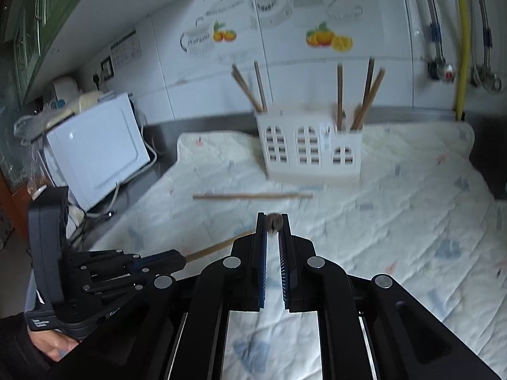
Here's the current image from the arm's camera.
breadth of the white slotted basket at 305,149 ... 18.7cm
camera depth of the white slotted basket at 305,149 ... 39.1cm
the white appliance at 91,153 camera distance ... 45.5cm
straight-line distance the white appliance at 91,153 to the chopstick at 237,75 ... 45.8cm
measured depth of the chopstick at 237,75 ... 34.6cm
